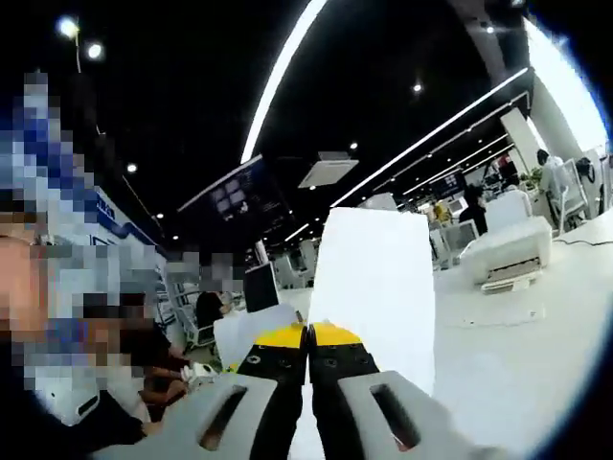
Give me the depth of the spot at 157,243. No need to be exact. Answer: ~142in
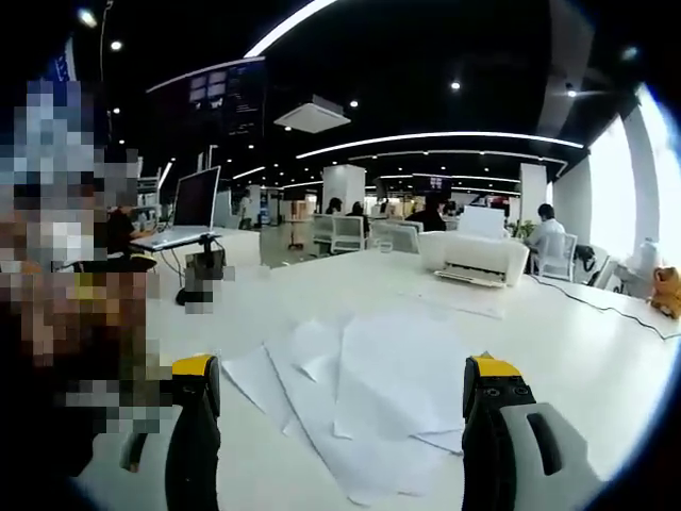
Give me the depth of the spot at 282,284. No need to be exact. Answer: ~25in
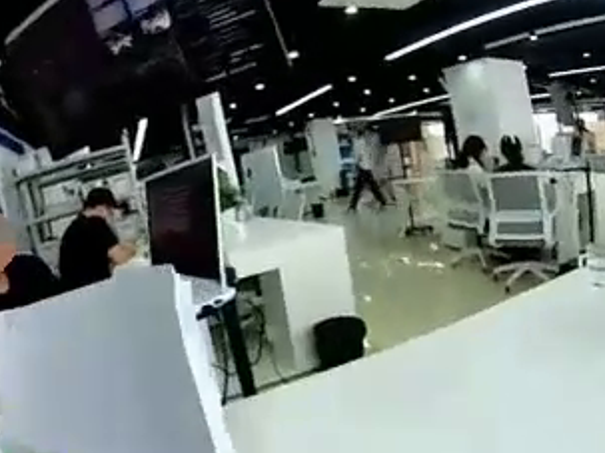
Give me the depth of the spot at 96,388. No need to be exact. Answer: ~9in
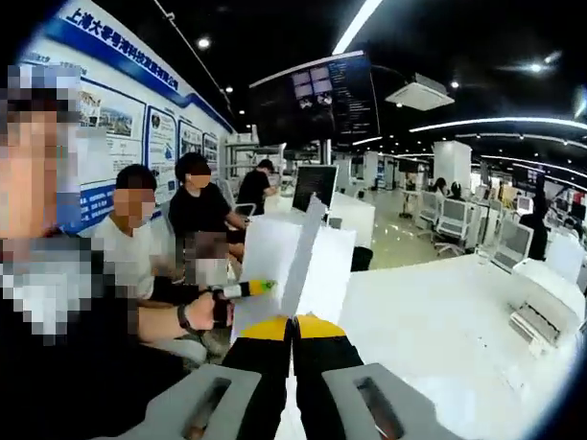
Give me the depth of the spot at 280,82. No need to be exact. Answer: ~29in
